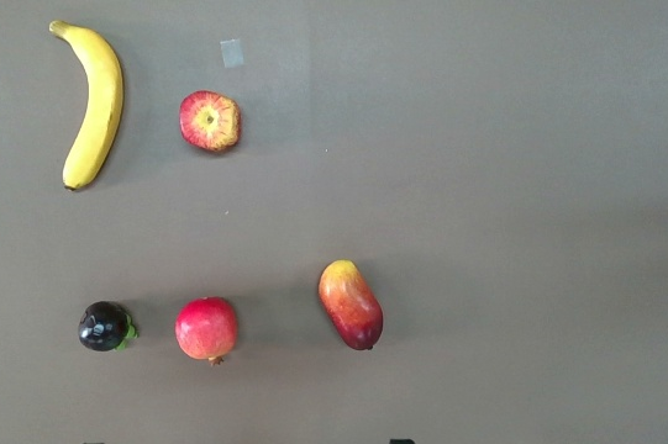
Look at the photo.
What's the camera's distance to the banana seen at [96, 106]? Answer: 55 cm
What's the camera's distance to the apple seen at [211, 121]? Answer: 53 cm
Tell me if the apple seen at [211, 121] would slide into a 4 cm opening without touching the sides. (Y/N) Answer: N
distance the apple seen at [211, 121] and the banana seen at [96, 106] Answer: 14 cm
